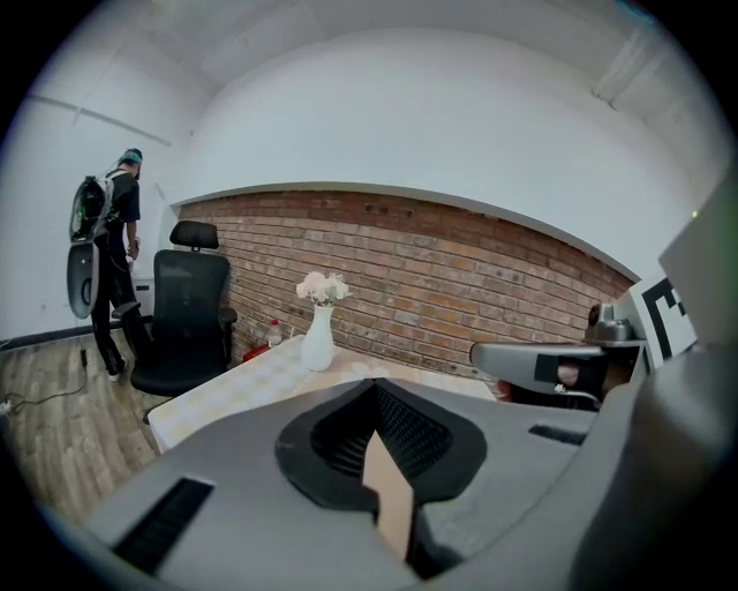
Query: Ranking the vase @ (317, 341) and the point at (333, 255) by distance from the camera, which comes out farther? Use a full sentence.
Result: When the vase @ (317, 341) and the point at (333, 255) are compared by camera distance, the farther is the point at (333, 255).
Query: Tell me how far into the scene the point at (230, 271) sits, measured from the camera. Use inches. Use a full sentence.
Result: From where the picture was taken, the point at (230, 271) is about 40.9 in away.
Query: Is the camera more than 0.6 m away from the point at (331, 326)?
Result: yes
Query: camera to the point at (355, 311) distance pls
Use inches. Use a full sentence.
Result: In camera coordinates, the point at (355, 311) has a depth of 32.7 in.
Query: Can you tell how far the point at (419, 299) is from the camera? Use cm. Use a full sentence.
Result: The z-distance from the camera to the point at (419, 299) is 75.8 cm.
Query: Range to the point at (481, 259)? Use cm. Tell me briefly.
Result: The depth of the point at (481, 259) is 68.1 cm.
